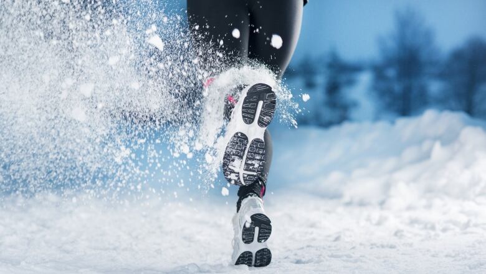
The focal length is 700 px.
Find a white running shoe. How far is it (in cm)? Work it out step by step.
Pixel: (248, 134)
Edges: (236, 184), (260, 83)
Apparent span = √((260 − 236)² + (184 − 83)²) = 104 px
True span ≈ 25.0 cm
Depth = focal length × true span ÷ apparent span = 700 × 25.0 ÷ 104 = 168.3 cm
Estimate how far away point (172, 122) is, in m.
2.107
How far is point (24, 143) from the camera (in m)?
2.225
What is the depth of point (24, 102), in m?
2.221
